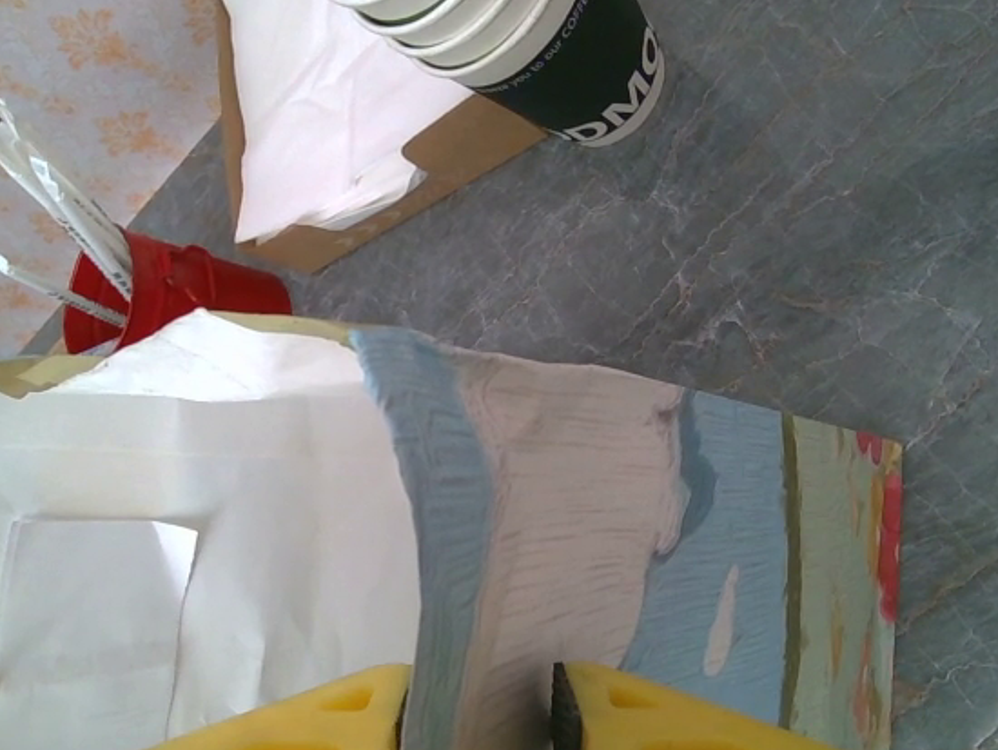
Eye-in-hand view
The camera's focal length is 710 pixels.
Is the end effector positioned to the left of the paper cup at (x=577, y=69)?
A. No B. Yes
B

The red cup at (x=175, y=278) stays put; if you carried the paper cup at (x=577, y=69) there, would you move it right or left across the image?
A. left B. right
A

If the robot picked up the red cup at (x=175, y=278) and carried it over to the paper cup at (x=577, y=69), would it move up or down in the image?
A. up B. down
A

